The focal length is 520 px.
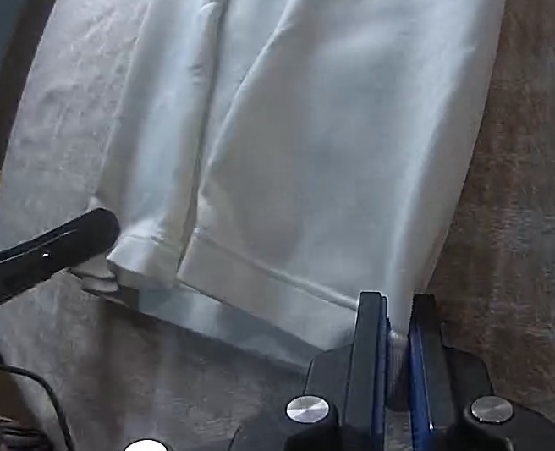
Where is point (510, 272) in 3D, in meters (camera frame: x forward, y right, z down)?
(0.104, 0.049, 0.011)

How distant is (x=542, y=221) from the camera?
0.327 ft

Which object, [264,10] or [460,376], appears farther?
[264,10]

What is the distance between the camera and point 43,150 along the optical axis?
0.41m

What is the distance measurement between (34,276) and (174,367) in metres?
0.08

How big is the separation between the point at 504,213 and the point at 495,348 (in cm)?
3.0

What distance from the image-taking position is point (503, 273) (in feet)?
0.34

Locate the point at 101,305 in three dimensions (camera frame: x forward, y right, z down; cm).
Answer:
(27.3, -9.8, 4.4)

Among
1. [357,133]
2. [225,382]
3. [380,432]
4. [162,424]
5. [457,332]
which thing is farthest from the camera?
[162,424]

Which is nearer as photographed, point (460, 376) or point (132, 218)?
point (460, 376)

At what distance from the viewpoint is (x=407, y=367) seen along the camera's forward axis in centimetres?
11.2

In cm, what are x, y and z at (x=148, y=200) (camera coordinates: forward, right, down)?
(21.3, -5.4, -0.9)

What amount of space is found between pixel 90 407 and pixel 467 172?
0.799 feet

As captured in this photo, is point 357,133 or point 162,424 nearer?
point 357,133

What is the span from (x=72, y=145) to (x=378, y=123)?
0.906ft

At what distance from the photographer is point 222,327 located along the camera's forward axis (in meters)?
0.19

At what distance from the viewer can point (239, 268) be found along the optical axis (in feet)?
0.51

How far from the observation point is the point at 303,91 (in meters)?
0.15

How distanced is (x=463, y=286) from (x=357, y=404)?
0.04 meters

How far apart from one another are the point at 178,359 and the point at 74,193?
0.16m

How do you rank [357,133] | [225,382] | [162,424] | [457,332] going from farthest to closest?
[162,424], [225,382], [357,133], [457,332]

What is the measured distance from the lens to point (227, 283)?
0.505 feet

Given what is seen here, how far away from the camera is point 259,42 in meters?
0.18
